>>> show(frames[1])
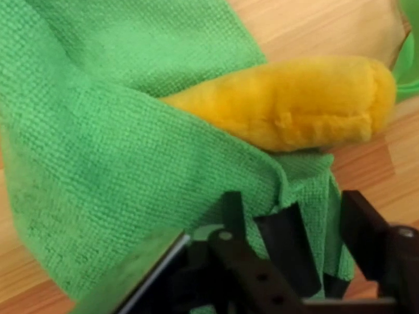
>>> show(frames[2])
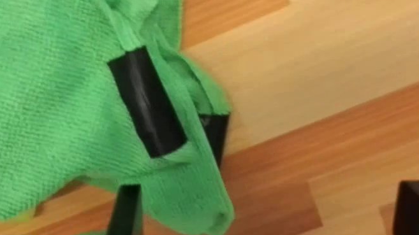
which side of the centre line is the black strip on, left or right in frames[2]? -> left
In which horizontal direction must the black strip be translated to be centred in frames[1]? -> left
